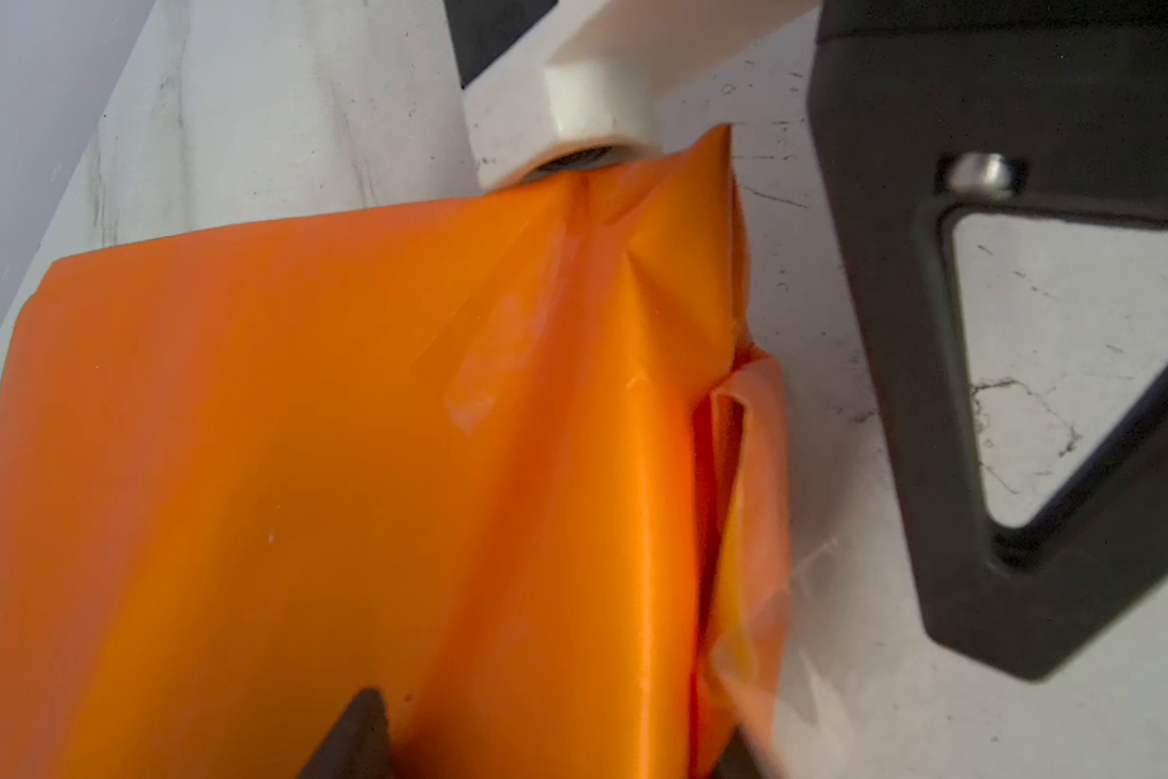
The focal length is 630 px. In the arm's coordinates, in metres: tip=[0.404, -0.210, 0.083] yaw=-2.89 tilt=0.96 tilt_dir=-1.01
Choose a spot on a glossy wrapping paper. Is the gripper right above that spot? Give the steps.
Glossy wrapping paper: at (392, 449)
Going straight down, the gripper lands at: (542, 729)
Offset right in the picture ≈ -0.024 m
Offset up in the picture ≈ 0.042 m
Picture right, in the arm's axes = (cos(yaw), sin(yaw)) = (cos(-2.89), sin(-2.89)) = (-0.969, -0.249)
Picture up, in the arm's axes = (-sin(yaw), cos(yaw)) = (0.249, -0.969)
Move = offset right * picture right + offset up * picture up = -0.024 * (-0.969, -0.249) + 0.042 * (0.249, -0.969) = (0.034, -0.035) m
Target = tip + move = (0.404, -0.210) + (0.034, -0.035) = (0.438, -0.245) m
Length of the move = sqrt(0.034^2 + (-0.035)^2) = 0.049 m
Lined up (within 0.02 m)? 0.049 >= 0.02, so no
